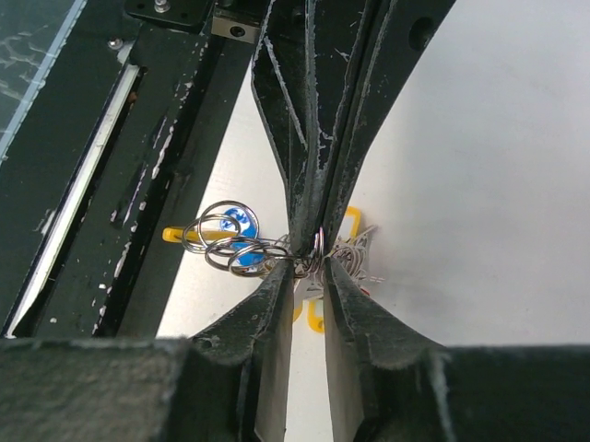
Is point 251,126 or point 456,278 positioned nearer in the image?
point 456,278

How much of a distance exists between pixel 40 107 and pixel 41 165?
5.3 cm

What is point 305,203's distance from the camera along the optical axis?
13.4 centimetres

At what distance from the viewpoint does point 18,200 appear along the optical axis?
0.307m

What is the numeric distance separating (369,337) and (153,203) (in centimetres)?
27.2

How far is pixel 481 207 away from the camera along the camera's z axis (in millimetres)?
309

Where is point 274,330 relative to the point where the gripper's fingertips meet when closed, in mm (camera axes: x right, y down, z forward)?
(-9, 6, -66)

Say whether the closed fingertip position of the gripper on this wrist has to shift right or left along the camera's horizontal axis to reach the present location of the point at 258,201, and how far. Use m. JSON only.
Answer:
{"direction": "left", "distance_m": 0.033}

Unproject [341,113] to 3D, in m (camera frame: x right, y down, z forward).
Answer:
(0.015, -0.034, 0.124)

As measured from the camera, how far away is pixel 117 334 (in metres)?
0.295

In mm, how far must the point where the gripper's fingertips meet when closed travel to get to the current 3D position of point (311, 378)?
154

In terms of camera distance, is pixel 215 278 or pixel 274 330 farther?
pixel 215 278

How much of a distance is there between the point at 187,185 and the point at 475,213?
23.2 cm

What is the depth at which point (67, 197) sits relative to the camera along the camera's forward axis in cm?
31.0

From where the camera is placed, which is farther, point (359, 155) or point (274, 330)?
point (359, 155)

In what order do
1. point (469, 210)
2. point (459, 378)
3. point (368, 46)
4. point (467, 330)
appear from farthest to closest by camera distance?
point (469, 210), point (467, 330), point (368, 46), point (459, 378)

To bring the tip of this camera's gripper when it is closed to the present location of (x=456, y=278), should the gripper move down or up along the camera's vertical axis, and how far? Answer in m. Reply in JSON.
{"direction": "down", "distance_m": 0.026}

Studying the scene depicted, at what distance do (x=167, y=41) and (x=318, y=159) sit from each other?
0.290 meters

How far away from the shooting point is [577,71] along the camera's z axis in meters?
0.346

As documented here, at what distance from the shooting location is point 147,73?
1.134 feet

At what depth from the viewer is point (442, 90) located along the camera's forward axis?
341 mm

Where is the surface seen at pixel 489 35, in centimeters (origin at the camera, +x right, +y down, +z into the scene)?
(18.2, -17.3, 35.8)

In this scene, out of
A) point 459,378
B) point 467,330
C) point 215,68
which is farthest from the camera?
point 215,68

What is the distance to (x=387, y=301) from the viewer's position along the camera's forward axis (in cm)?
28.8

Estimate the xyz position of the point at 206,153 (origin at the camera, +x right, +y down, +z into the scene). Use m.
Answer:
(-0.073, -0.057, 0.335)

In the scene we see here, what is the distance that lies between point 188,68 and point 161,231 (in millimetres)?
144

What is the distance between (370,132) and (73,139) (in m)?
0.282
